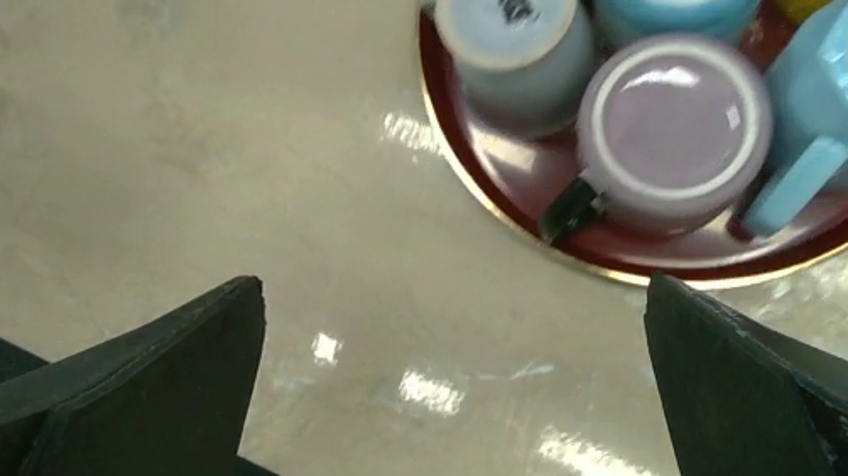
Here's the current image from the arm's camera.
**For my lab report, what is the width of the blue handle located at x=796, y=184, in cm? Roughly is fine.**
About 2 cm

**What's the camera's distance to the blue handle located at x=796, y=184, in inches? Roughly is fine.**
About 12 in

